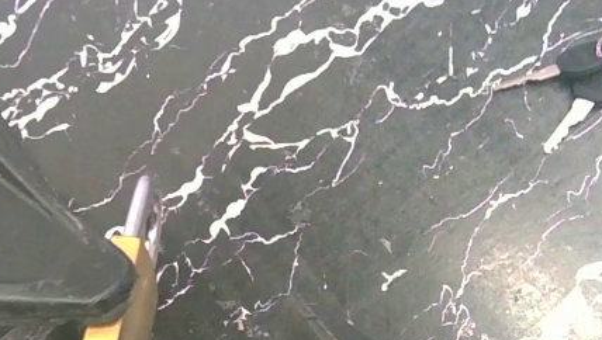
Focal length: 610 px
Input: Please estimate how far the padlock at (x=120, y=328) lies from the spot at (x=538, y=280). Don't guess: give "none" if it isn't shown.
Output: 26.2 centimetres
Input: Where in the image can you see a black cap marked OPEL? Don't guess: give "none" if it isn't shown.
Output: none
